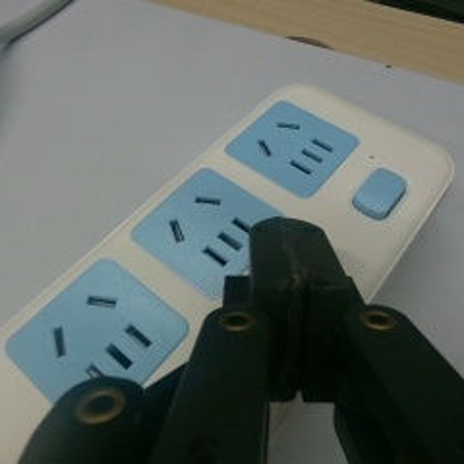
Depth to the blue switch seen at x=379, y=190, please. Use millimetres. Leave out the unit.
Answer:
128
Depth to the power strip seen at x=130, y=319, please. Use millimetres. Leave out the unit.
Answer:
107
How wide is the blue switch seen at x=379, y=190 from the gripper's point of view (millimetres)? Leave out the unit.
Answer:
12
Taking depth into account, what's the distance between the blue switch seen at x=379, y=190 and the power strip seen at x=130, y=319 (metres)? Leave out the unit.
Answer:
0.081
